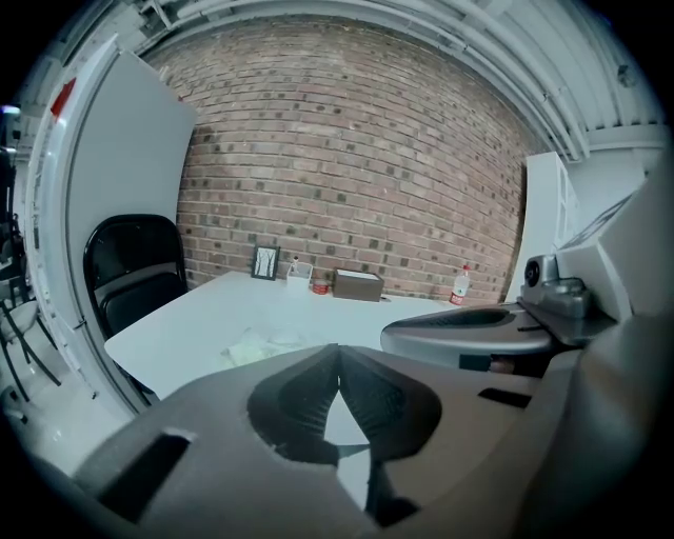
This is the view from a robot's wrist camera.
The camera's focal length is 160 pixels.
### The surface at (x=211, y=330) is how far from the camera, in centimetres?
It's about 29.6cm away.

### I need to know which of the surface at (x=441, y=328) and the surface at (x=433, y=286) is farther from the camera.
Farther: the surface at (x=433, y=286)

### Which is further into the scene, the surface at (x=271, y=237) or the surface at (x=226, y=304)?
I think the surface at (x=271, y=237).

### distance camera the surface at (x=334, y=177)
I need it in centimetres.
Roughly 63.1cm.

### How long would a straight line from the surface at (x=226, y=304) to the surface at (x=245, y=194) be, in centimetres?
48.4cm

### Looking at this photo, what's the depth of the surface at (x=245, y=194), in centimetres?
The depth is 61.0cm.

